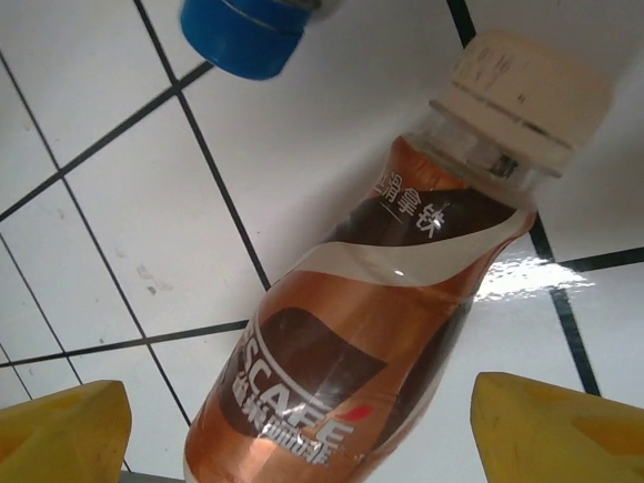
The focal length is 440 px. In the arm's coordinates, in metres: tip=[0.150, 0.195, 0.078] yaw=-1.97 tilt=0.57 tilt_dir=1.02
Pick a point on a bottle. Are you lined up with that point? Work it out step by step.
Bottle: pixel (329, 378)
Where the gripper would land: (332, 360)
Offset right in the picture ≈ 0.000 m
Offset up in the picture ≈ -0.004 m
Picture right, in the arm's axes = (cos(yaw), sin(yaw)) = (cos(-1.97), sin(-1.97)) = (-0.389, -0.921)
Picture up, in the arm's axes = (-sin(yaw), cos(yaw)) = (0.921, -0.389)
Move = offset right × picture right + offset up × picture up = 0.000 × (-0.389, -0.921) + (-0.004) × (0.921, -0.389) = (-0.004, 0.002) m
Goal = tip + move = (0.150, 0.195) + (-0.004, 0.002) = (0.146, 0.197) m
Distance to move = √((-0.004)² + 0.002²) = 0.004 m
Lined up (within 0.02 m)? 0.004 < 0.02, so yes
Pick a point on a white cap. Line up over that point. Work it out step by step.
White cap: pixel (526, 96)
Where the gripper would land: (332, 360)
Offset right in the picture ≈ 0.030 m
Offset up in the picture ≈ 0.059 m
Picture right, in the arm's axes = (cos(yaw), sin(yaw)) = (cos(-1.97), sin(-1.97)) = (-0.389, -0.921)
Picture up, in the arm's axes = (-sin(yaw), cos(yaw)) = (0.921, -0.389)
Move = offset right × picture right + offset up × picture up = 0.030 × (-0.389, -0.921) + 0.059 × (0.921, -0.389) = (0.043, -0.051) m
Goal = tip + move = (0.150, 0.195) + (0.043, -0.051) = (0.193, 0.144) m
Distance to move = √(0.043² + (-0.051)²) = 0.067 m
Lined up already (within 0.02 m)? 0.067 ≥ 0.02, so no
